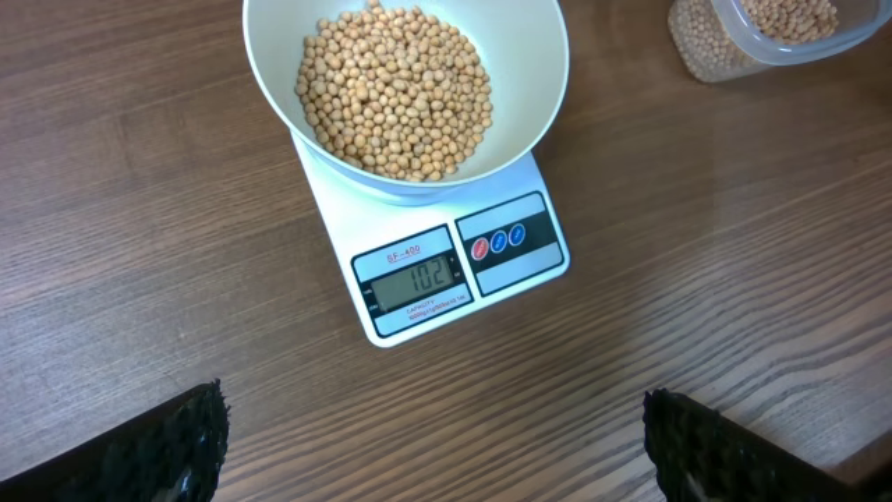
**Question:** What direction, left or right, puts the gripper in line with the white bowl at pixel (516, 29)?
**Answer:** right

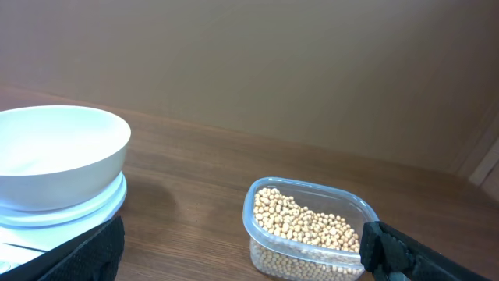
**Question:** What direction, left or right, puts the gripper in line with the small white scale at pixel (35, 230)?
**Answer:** left

